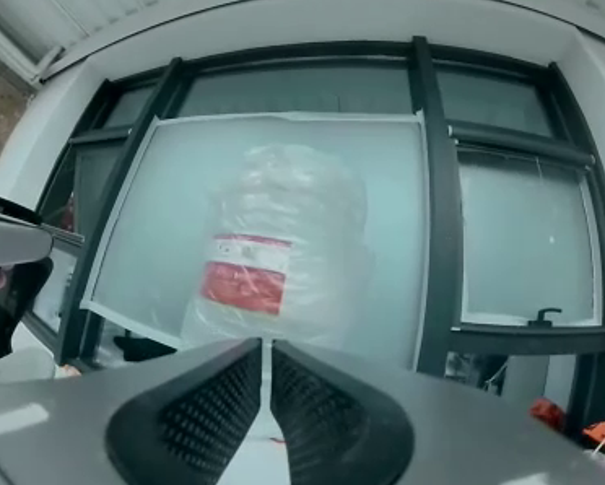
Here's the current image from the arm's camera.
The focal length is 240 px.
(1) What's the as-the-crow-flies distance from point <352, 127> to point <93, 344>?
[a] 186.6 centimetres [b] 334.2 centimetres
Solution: a
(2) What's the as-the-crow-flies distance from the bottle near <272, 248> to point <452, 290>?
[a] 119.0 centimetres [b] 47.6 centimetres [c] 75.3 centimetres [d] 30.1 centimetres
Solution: c
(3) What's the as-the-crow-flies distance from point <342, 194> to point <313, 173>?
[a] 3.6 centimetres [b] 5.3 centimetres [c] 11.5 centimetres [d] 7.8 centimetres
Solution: b
